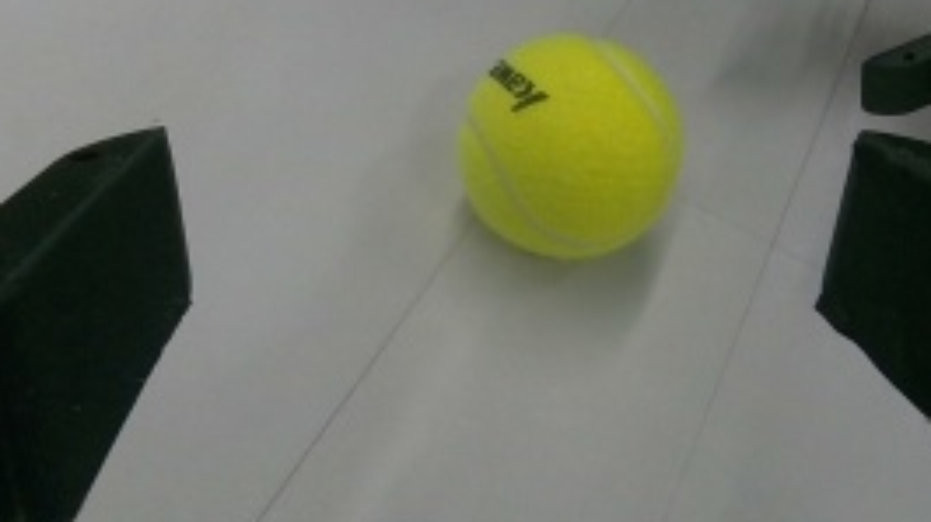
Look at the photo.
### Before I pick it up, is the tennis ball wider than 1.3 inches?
yes

